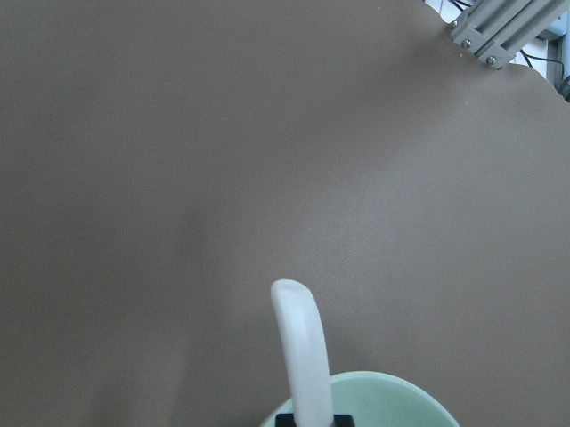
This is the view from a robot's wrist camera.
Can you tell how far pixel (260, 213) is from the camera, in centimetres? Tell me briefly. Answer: The camera sees pixel (260, 213) at a depth of 27.8 cm.
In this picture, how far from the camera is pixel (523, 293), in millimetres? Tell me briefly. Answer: Seen from the camera, pixel (523, 293) lies at a depth of 340 mm.
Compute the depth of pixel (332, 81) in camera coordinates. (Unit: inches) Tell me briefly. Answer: Pixel (332, 81) has a depth from the camera of 13.9 in.
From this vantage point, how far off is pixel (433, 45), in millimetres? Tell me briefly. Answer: Pixel (433, 45) sits 426 mm from the camera.
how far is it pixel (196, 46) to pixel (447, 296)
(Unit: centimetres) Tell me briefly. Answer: Going straight from pixel (196, 46) to pixel (447, 296) covers 26.6 cm.
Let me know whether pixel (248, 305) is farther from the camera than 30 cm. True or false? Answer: false
